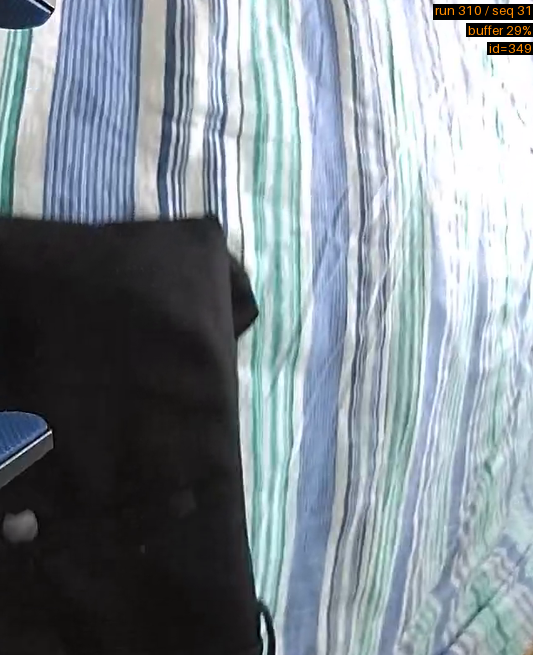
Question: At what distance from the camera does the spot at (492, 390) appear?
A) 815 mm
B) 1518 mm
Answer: A) 815 mm

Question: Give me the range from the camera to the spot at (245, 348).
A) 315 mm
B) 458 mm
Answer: A) 315 mm

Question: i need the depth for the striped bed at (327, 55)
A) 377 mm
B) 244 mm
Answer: A) 377 mm

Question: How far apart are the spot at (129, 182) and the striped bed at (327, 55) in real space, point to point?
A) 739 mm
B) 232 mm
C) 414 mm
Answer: B) 232 mm

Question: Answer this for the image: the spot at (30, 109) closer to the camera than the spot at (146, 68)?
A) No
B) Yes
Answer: B) Yes

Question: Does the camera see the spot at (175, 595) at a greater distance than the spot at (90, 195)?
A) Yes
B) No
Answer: B) No

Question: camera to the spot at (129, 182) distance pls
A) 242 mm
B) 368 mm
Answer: A) 242 mm

